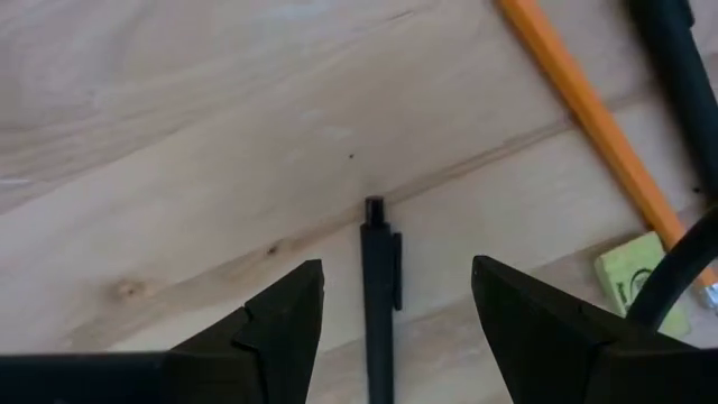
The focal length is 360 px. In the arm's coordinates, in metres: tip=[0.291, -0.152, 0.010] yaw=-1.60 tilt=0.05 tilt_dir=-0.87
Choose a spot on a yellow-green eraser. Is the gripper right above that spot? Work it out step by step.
Yellow-green eraser: pixel (626, 264)
Where the gripper would land: (391, 254)
Offset right in the image ≈ 0.080 m
Offset up in the image ≈ -0.005 m
Image right, in the arm's axes = (cos(yaw), sin(yaw)) = (cos(-1.60), sin(-1.60)) = (-0.029, -1.000)
Image up, in the arm's axes = (-sin(yaw), cos(yaw)) = (1.000, -0.029)
Move = offset right × image right + offset up × image up = 0.080 × (-0.029, -1.000) + (-0.005) × (1.000, -0.029) = (-0.007, -0.080) m
New position = tip + move = (0.291, -0.152) + (-0.007, -0.080) = (0.284, -0.232) m
Distance to move = √((-0.007)² + (-0.080)²) = 0.080 m
Lined up (within 0.02 m)? 0.080 ≥ 0.02, so no
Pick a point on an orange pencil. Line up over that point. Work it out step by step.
Orange pencil: pixel (572, 83)
Where the gripper would land: (391, 254)
Offset right in the image ≈ 0.053 m
Offset up in the image ≈ 0.054 m
Image right, in the arm's axes = (cos(yaw), sin(yaw)) = (cos(-1.60), sin(-1.60)) = (-0.029, -1.000)
Image up, in the arm's axes = (-sin(yaw), cos(yaw)) = (1.000, -0.029)
Move = offset right × image right + offset up × image up = 0.053 × (-0.029, -1.000) + 0.054 × (1.000, -0.029) = (0.052, -0.055) m
New position = tip + move = (0.291, -0.152) + (0.052, -0.055) = (0.343, -0.207) m
Distance to move = √(0.052² + (-0.055)²) = 0.076 m
Already lined up (within 0.02 m)? 0.076 ≥ 0.02, so no
